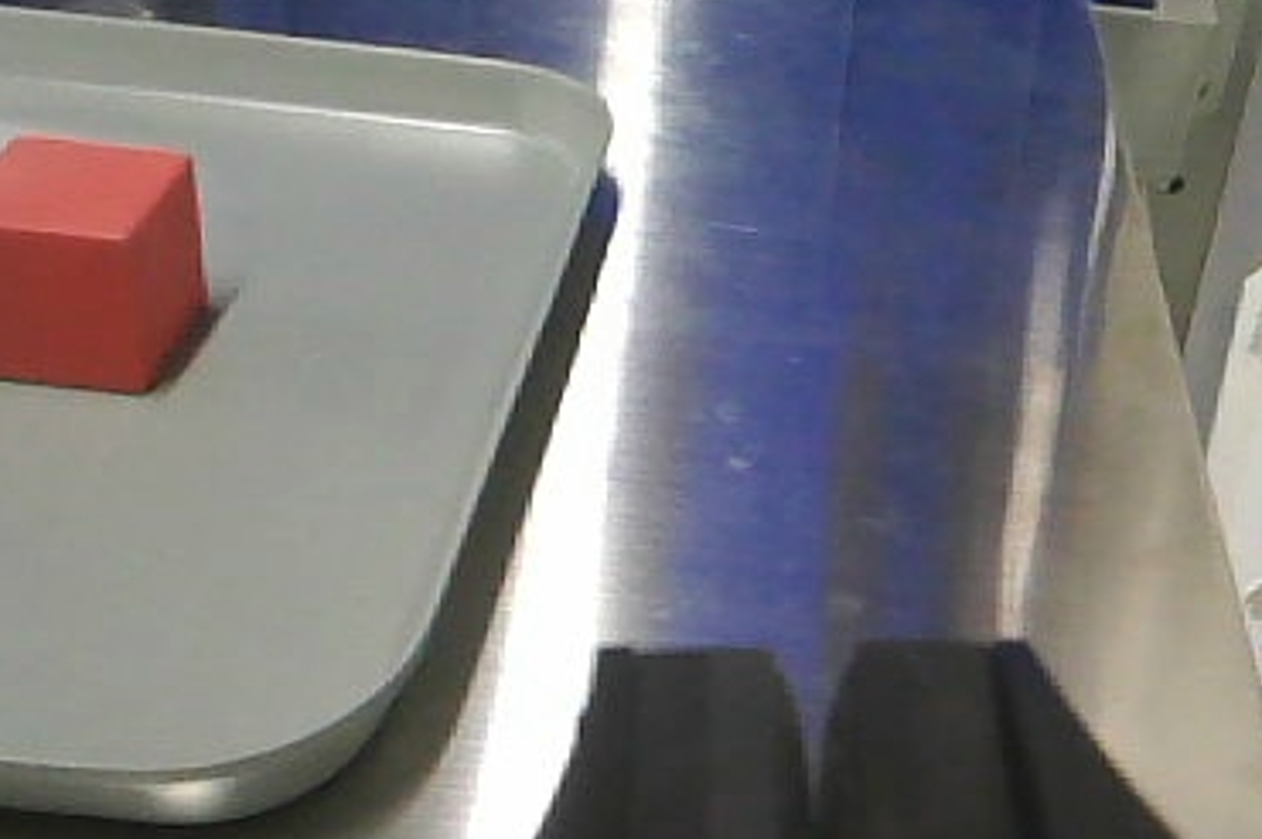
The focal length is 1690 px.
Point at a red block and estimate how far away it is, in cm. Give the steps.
Position in the image: (73, 254)
Endpoints: (69, 141), (69, 383)
Apparent size = 383 - 141 = 242 px
True size ~ 4.7 cm
Distance = focal length * true size / apparent size = 1690 * 4.7 / 242 = 32.8 cm
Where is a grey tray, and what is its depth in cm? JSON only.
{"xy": [5, 595], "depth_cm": 28.3}
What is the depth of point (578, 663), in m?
0.285
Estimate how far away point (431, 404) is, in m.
0.338
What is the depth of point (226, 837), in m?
0.251
